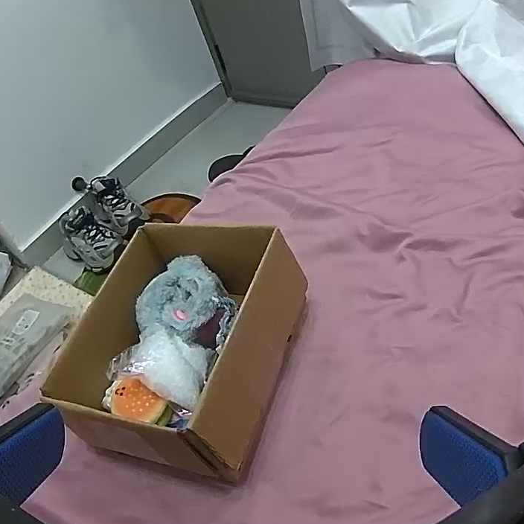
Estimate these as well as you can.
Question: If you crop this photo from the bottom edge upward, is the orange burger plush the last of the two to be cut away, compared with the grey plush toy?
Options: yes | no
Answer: no

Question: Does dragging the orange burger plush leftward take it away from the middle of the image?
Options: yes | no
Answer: yes

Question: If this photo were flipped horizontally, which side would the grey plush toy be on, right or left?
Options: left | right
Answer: right

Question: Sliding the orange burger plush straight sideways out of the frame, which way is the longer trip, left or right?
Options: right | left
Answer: right

